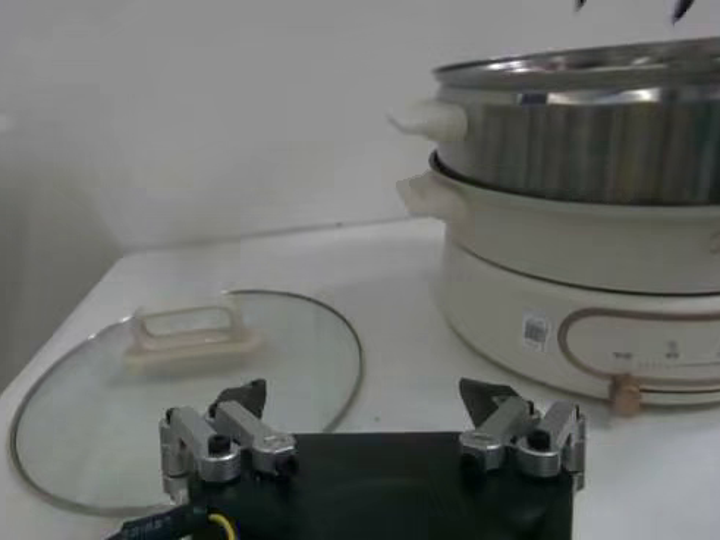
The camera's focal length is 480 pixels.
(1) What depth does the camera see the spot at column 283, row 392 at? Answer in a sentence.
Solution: From where the picture was taken, the spot at column 283, row 392 is about 0.38 m away.
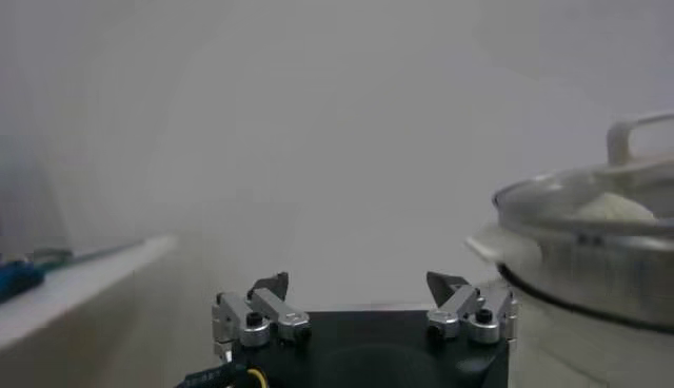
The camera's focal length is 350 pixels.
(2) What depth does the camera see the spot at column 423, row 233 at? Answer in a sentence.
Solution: From where the picture was taken, the spot at column 423, row 233 is about 0.64 m away.
